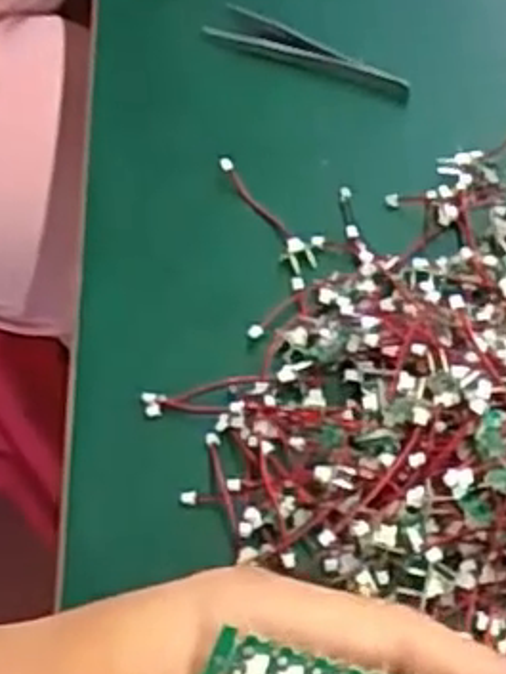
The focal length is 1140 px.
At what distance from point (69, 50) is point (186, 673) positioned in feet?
1.896

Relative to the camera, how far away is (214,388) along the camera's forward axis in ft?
1.431

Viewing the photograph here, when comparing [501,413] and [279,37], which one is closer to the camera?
[501,413]

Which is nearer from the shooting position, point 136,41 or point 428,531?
point 428,531

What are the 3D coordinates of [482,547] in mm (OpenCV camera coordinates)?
(77, 71, 378)

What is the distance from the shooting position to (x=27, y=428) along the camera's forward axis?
1077 mm

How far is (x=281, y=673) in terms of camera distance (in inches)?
9.20

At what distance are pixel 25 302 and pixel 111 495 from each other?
318 millimetres

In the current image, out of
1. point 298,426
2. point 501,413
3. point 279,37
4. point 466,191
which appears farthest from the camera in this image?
point 279,37

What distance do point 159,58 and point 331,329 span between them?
0.189 m

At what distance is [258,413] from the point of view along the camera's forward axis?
0.426m

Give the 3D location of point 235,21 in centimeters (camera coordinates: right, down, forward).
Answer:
(-0.8, -15.1, 55.1)

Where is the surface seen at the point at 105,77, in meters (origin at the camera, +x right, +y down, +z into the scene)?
(-0.071, -0.127, 0.567)

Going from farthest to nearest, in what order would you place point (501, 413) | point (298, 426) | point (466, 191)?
point (466, 191)
point (298, 426)
point (501, 413)

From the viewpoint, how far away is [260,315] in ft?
1.496

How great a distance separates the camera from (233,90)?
537 millimetres

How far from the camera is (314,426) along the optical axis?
410 mm

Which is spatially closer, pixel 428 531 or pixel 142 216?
pixel 428 531

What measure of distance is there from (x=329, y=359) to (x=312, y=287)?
3.6 centimetres

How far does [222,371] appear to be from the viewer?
449 millimetres

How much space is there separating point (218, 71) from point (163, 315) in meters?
0.144

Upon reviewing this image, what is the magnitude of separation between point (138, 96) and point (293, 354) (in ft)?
0.569

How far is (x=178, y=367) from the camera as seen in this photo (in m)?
0.449
